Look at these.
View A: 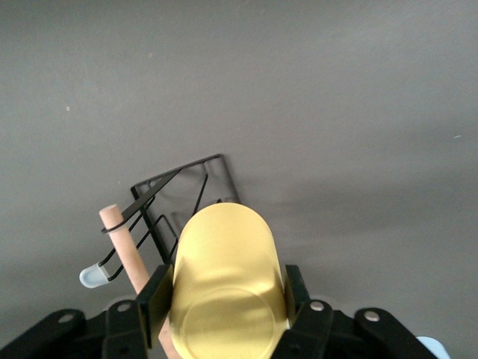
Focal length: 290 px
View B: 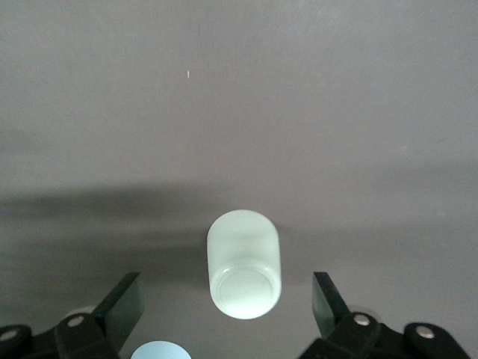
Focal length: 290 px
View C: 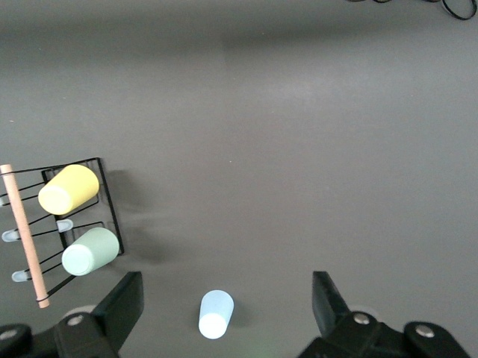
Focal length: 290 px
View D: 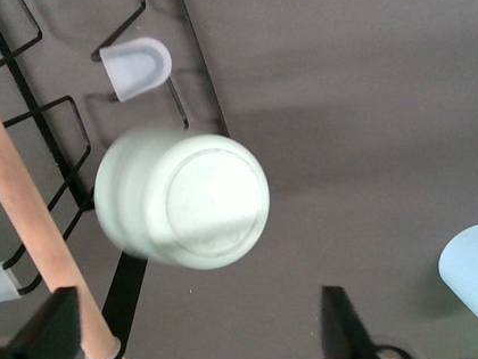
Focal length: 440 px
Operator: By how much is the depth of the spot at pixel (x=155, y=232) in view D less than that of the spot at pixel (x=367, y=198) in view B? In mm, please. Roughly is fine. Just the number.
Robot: 110
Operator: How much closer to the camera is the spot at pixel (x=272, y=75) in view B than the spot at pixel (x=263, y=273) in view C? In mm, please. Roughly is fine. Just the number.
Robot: 393
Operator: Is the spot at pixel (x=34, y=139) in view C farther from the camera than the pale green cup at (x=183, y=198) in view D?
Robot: yes
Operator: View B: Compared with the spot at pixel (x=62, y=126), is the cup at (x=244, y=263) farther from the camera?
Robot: no
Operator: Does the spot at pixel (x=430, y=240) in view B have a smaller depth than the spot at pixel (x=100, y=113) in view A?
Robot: yes
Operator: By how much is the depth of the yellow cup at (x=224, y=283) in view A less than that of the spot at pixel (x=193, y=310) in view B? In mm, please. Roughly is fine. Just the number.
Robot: 199
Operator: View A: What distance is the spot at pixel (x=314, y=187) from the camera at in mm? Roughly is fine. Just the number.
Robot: 380
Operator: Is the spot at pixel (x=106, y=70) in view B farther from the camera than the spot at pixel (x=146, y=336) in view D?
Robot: no
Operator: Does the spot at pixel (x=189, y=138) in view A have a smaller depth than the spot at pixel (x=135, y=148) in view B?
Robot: no
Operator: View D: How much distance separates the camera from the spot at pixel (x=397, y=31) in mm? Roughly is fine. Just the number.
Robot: 313
